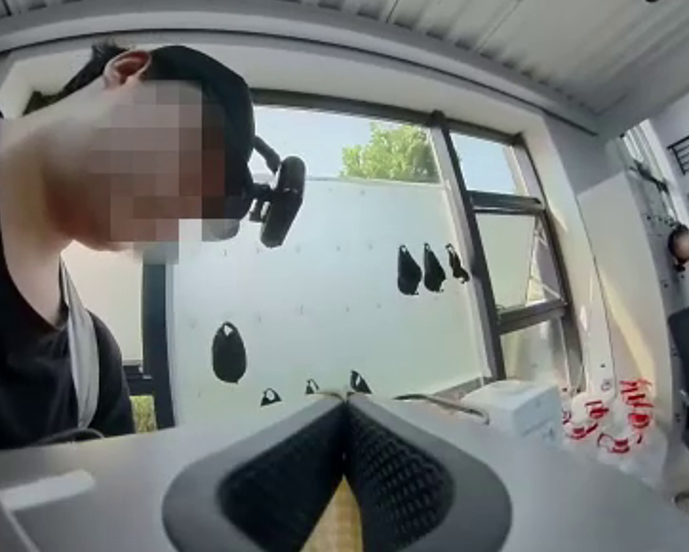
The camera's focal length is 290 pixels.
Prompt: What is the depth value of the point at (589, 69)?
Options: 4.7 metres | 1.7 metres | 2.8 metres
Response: 1.7 metres

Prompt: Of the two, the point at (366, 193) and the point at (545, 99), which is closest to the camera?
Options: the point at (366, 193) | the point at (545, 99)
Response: the point at (366, 193)

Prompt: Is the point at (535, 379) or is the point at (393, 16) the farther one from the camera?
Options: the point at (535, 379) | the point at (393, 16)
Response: the point at (535, 379)

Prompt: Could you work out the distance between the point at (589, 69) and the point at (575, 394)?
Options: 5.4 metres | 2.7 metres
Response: 2.7 metres

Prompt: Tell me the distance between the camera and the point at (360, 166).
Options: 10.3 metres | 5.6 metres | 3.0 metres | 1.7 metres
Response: 1.7 metres

